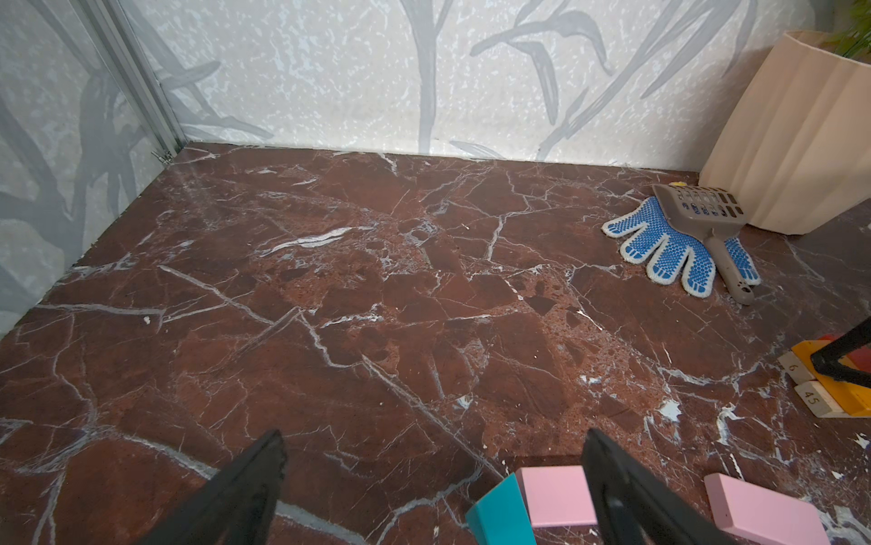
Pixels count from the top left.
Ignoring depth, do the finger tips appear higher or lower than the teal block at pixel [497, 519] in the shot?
In the shot, the finger tips appear higher than the teal block at pixel [497, 519].

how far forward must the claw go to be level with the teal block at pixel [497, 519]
3.4 cm more.

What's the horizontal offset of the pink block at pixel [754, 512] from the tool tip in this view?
21.2 cm right, approximately.

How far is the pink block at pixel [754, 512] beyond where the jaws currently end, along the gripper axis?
It's 4.8 cm.

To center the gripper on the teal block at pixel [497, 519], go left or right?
My answer: right.

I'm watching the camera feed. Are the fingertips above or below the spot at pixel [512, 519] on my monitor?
The fingertips appear above the spot at pixel [512, 519] in the 2D image.

